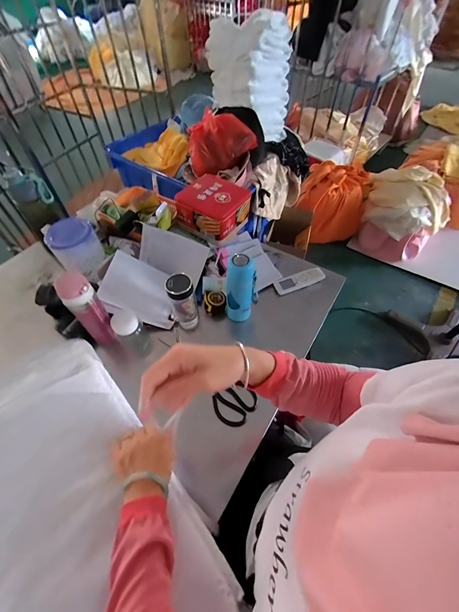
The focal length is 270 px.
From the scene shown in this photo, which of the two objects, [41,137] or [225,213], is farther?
[41,137]

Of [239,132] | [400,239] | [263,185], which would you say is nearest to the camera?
[239,132]

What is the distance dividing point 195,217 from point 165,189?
1.844ft

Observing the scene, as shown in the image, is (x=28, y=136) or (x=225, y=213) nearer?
(x=225, y=213)

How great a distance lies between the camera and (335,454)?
272mm

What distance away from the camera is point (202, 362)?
0.281m

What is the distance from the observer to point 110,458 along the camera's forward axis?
0.431m

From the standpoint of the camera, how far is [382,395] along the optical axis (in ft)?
1.035

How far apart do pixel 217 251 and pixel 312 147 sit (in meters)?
2.084

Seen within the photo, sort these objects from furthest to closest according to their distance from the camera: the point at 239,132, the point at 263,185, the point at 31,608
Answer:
the point at 263,185, the point at 239,132, the point at 31,608

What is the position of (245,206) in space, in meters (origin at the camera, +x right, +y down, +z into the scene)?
(0.052, -0.314, 0.851)

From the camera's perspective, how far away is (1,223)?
1.689 m

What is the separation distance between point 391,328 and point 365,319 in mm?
165

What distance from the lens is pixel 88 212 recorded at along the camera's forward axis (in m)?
0.963

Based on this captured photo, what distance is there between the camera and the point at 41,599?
348 millimetres

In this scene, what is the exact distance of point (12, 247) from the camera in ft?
6.109

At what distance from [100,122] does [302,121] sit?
170.0 cm

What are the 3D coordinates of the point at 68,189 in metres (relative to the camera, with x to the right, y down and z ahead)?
(-1.255, -0.907, 2.117)

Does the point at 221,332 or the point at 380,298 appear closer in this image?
the point at 221,332

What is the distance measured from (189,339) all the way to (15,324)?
537mm

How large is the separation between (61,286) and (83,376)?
206mm

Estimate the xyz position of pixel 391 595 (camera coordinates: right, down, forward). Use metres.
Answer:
(0.087, 0.156, 0.146)

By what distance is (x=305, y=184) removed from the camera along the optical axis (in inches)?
77.15
